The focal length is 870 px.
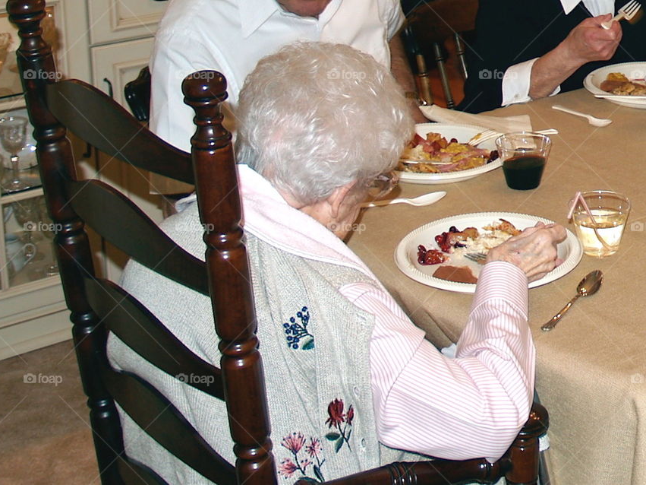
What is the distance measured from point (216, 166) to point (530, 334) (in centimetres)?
53

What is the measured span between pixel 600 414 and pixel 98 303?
2.06 feet

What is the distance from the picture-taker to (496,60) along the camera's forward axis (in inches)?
88.3

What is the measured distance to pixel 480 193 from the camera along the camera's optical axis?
1560mm

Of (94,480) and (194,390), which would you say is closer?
(194,390)

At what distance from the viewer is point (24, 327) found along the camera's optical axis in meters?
2.64

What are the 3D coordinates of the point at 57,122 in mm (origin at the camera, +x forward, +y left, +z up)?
(1073, 327, 148)

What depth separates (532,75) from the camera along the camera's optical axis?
78.9 inches

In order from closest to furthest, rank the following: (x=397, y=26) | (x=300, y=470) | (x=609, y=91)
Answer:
(x=300, y=470), (x=609, y=91), (x=397, y=26)

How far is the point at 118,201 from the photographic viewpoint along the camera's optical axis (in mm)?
915

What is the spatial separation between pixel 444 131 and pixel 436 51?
505 millimetres

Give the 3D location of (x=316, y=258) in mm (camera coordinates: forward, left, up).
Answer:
(1012, 7, -19)

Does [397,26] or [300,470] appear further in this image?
[397,26]

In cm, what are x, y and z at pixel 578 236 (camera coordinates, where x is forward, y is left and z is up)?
(135, -40, 1)

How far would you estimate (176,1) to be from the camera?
6.06 feet

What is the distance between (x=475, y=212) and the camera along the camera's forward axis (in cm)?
147

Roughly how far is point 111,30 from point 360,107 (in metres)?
1.58

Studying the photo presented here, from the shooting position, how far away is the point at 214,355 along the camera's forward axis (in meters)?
1.00

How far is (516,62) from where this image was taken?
88.8 inches

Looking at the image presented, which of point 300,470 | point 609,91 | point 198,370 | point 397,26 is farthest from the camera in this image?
point 397,26

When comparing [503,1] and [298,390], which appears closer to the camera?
[298,390]

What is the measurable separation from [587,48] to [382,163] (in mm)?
995

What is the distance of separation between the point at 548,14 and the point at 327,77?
1367 mm
